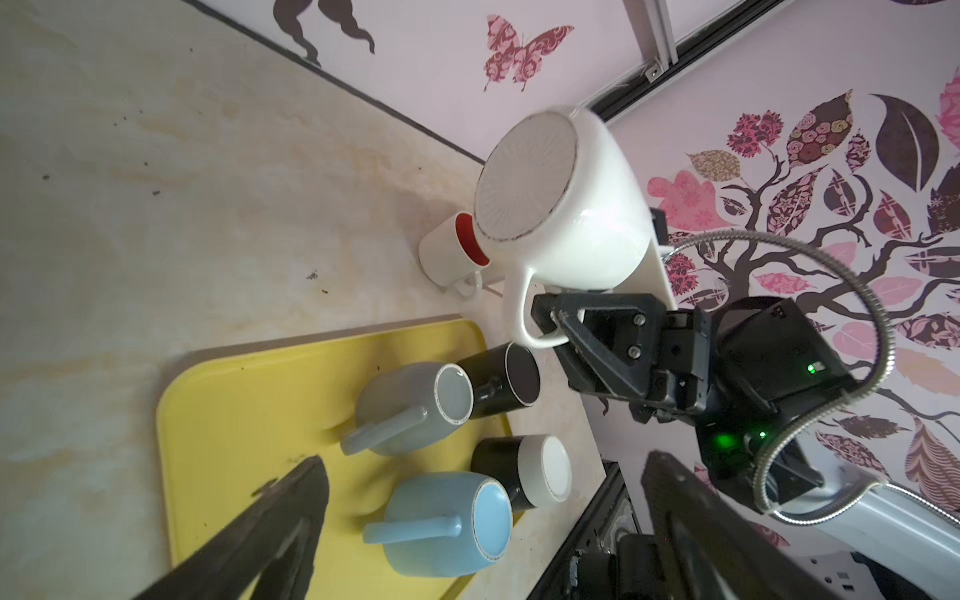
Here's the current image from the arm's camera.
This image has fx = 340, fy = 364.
To make the white mug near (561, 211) bump the handle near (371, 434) by a sideways shove, should the shove go rightward or leftward, as the camera sees it? leftward
Does the tray near (258, 411) come before or after the image centre in a right-to-left scan? after
Compared with the white mug, does the handle need the focus ring turned more toward infinity? yes
To bring the handle toward the white mug, should the gripper drag it rightward in the image? yes
Rebuilding this photo as paper cutout layers, should the handle be placed behind the white mug? yes
